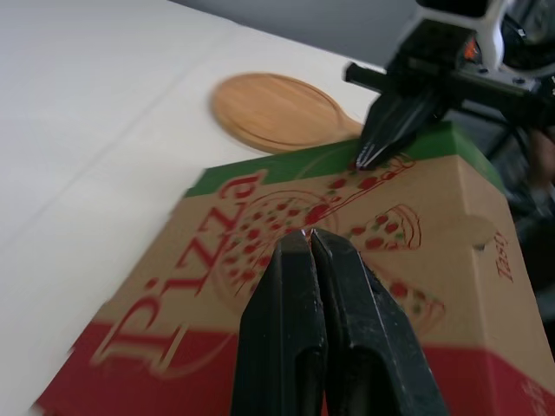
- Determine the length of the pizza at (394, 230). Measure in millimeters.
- About 33mm
